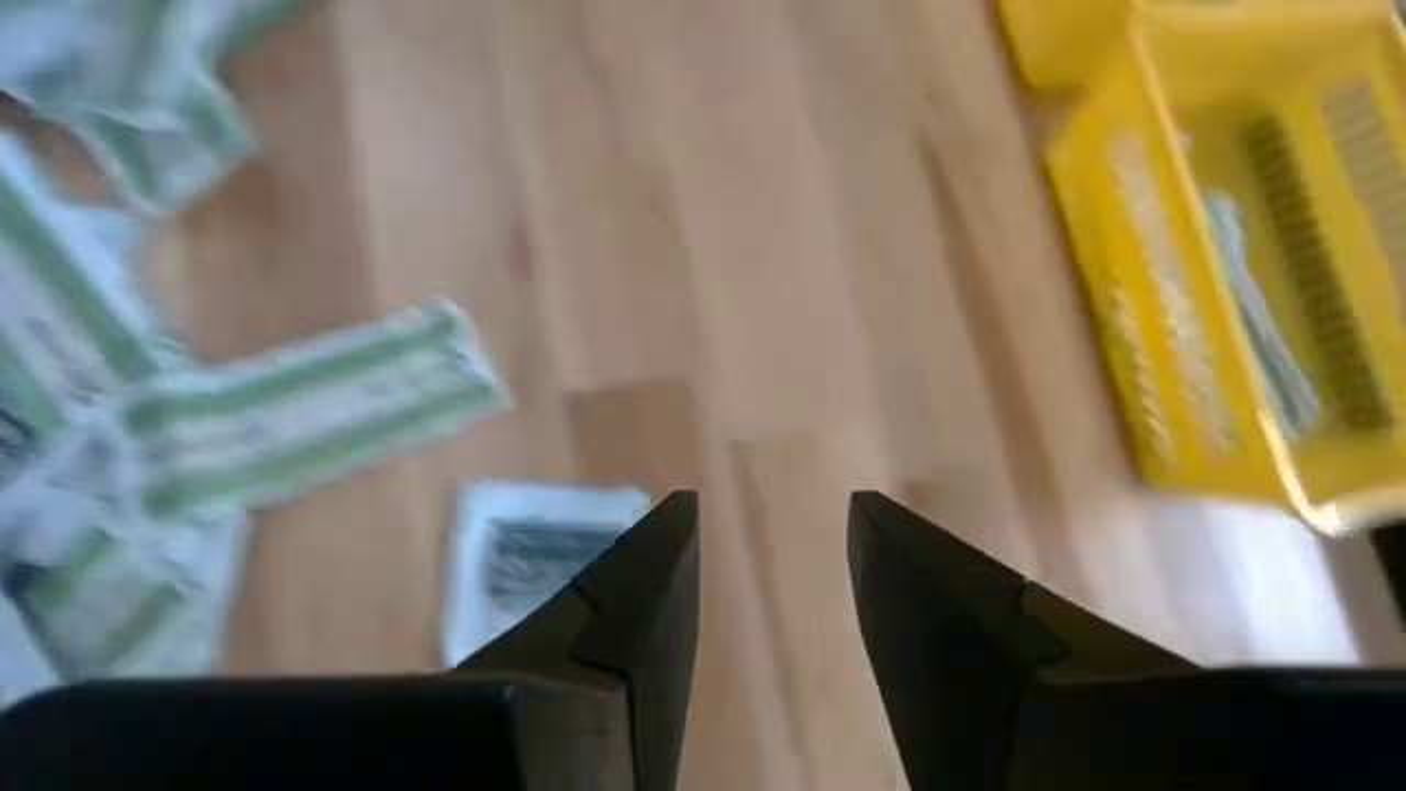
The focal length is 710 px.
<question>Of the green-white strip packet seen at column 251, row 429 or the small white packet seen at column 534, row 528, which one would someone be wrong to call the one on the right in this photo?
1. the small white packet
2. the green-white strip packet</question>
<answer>2. the green-white strip packet</answer>
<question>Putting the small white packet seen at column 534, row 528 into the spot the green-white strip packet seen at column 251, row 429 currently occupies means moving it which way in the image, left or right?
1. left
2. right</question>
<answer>1. left</answer>
